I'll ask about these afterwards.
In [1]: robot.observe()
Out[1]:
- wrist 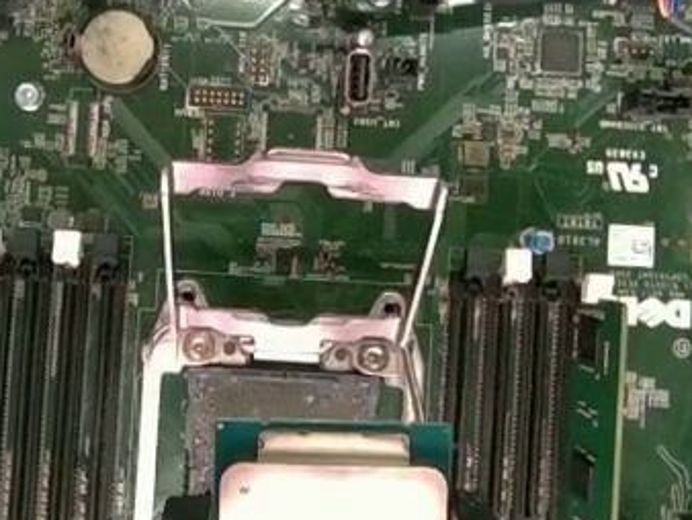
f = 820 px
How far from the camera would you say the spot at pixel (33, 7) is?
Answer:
21.3 cm
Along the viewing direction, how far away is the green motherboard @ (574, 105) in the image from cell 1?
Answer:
23.0 cm
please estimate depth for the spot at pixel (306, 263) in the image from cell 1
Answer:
22.3 cm
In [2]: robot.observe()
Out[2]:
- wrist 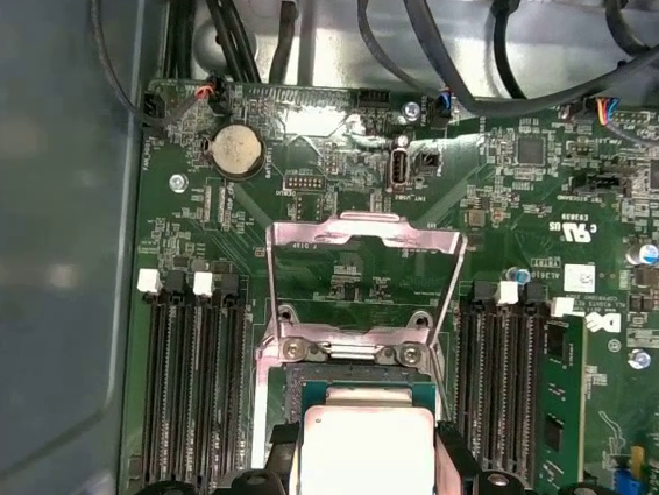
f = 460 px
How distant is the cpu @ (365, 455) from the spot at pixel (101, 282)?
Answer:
11.1 cm
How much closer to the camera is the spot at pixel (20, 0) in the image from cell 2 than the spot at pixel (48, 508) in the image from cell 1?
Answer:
9.9 cm
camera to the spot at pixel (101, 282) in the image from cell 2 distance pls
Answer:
17.0 cm
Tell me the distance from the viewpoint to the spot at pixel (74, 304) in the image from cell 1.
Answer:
21.4 cm
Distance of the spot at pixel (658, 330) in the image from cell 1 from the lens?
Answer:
23.4 cm
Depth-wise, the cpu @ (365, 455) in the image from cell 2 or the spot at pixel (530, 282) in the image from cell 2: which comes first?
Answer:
The cpu @ (365, 455) in the image from cell 2
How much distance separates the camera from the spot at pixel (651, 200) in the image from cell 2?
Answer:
19.2 cm
